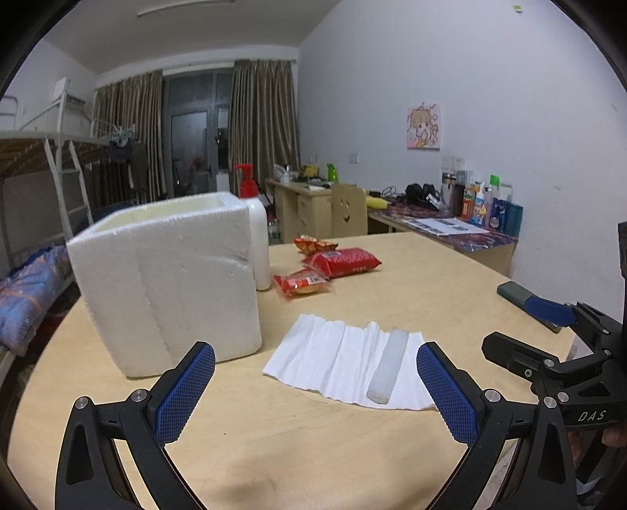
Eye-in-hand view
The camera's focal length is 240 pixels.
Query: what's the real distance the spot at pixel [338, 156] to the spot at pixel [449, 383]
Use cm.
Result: That's roughly 253.1 cm.
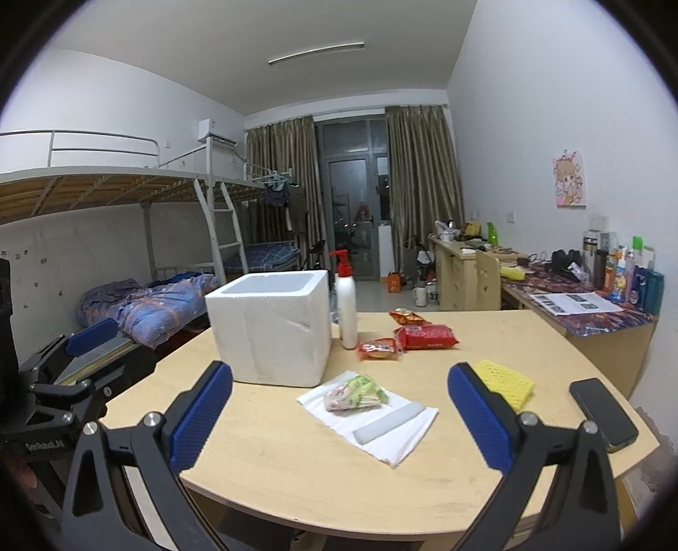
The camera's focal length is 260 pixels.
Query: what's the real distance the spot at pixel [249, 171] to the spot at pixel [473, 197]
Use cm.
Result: That's roughly 338.0 cm.
